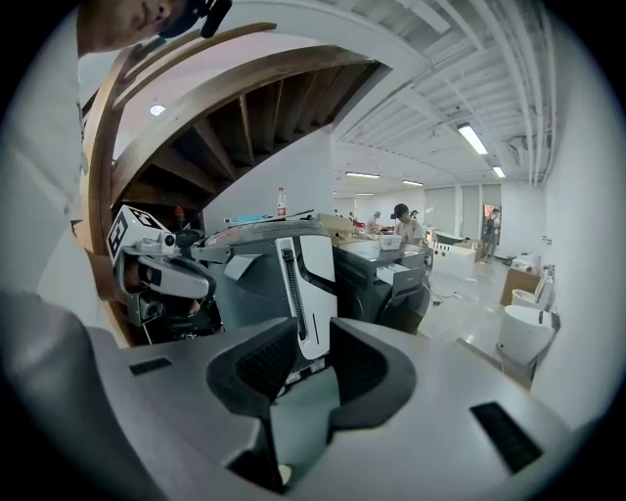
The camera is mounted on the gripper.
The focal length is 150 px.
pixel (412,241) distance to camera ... 177 centimetres
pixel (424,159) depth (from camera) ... 311 centimetres
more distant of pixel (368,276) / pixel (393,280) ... pixel (368,276)
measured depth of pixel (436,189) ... 433 centimetres
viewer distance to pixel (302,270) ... 69 centimetres
